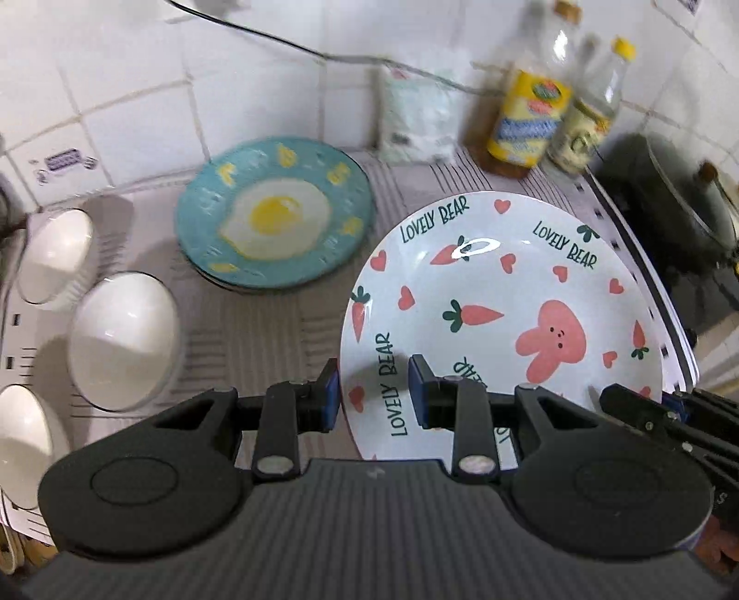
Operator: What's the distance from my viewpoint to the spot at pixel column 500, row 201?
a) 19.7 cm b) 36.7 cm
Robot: a
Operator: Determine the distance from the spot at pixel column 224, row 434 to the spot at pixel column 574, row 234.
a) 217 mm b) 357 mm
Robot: a
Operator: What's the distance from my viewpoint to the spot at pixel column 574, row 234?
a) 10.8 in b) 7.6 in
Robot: b
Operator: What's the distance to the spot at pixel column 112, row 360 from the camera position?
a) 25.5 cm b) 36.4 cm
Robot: a
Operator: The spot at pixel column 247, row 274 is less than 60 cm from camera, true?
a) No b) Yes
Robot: b
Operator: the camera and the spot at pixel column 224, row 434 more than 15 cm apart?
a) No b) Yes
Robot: a
